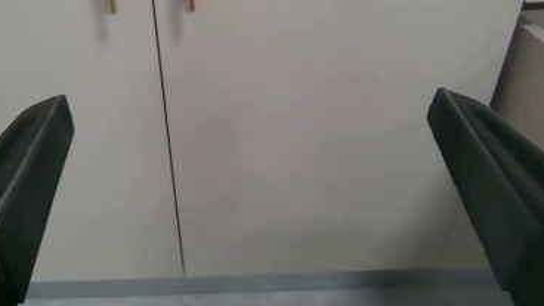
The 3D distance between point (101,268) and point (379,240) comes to 42.0 centimeters.
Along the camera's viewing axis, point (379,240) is 74.8 centimeters out.
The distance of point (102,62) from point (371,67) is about 30.5 centimeters.
